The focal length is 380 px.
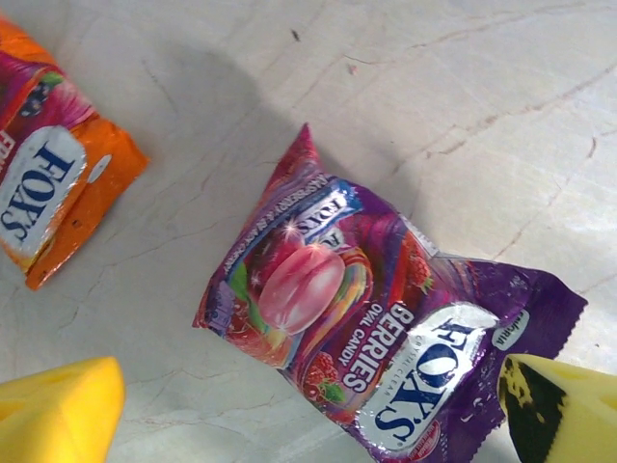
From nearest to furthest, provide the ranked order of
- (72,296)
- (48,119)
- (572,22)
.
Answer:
(572,22), (48,119), (72,296)

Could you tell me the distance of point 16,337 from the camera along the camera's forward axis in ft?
0.925

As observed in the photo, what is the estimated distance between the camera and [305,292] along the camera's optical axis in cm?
18.7

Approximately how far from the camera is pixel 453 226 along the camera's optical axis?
19.8 cm

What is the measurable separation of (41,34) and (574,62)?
316 millimetres

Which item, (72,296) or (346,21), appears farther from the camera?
(72,296)

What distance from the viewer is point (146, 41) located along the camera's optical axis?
0.763ft

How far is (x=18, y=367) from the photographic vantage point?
28.4 cm

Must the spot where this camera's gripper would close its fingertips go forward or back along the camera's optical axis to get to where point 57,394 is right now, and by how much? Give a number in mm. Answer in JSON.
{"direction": "back", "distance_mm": 21}

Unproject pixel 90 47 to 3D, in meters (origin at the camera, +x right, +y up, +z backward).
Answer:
(-0.138, 0.120, -0.243)

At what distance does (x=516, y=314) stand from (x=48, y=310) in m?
0.299

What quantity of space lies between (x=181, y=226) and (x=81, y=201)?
6.5 cm

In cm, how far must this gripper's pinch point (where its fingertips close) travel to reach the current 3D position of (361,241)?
9.2

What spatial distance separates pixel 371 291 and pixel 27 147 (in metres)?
0.213

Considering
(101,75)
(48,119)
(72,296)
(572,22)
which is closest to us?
(572,22)

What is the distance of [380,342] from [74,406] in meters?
0.138

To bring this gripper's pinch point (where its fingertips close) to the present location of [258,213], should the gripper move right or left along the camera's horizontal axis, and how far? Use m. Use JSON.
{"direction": "left", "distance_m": 0.024}

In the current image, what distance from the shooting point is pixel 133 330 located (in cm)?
25.4

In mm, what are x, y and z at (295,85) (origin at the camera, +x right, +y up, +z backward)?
(-5, 82, -211)

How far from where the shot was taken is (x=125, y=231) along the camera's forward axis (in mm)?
248

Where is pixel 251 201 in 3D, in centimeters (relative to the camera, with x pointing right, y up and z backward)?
(-3.1, 1.9, -22.4)

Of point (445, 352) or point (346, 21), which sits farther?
point (346, 21)

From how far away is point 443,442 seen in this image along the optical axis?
187 millimetres

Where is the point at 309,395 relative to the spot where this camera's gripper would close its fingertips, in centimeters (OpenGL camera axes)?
(0.2, -5.3, -11.1)

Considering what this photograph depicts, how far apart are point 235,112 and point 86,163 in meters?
0.095

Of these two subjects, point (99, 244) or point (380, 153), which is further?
point (99, 244)

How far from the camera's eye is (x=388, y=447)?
7.56 inches
